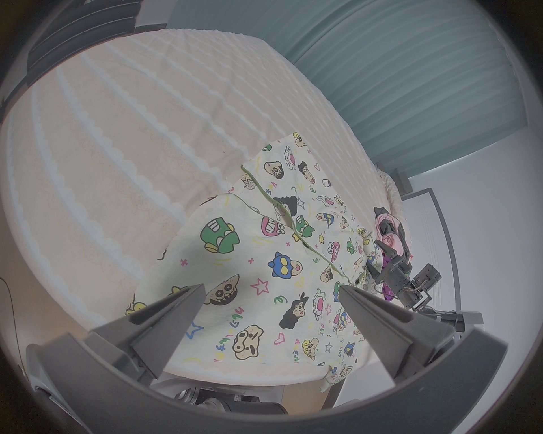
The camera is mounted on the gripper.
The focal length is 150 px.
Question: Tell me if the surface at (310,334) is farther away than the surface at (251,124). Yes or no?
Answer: no

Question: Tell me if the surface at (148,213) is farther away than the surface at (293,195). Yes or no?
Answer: no

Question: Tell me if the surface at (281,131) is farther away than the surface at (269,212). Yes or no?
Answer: yes

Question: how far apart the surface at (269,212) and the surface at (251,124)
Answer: roughly 196 millimeters

